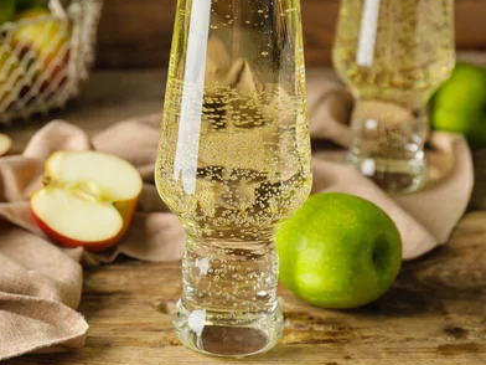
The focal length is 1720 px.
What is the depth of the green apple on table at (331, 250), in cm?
95.6
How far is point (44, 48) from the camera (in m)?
1.250
